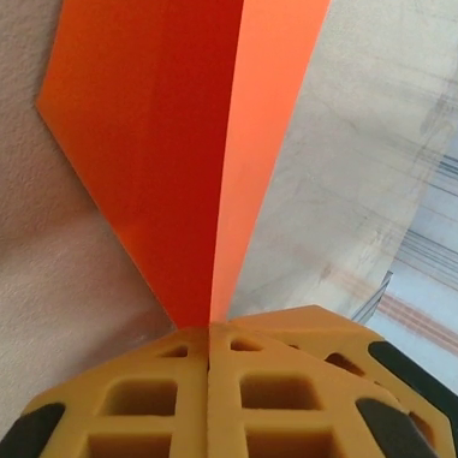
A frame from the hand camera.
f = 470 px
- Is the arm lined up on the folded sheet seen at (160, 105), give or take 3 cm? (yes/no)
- No
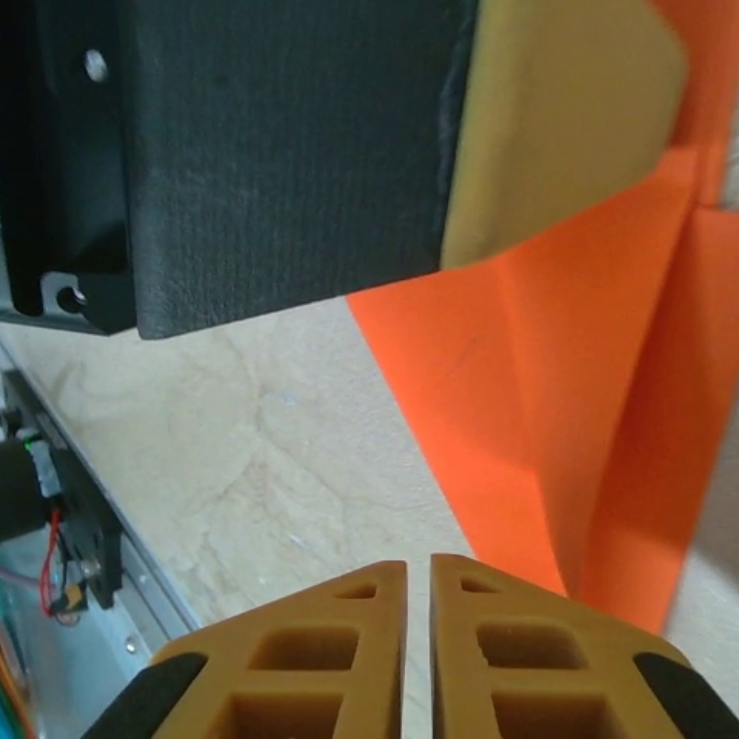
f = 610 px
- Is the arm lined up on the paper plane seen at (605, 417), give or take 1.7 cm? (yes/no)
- No
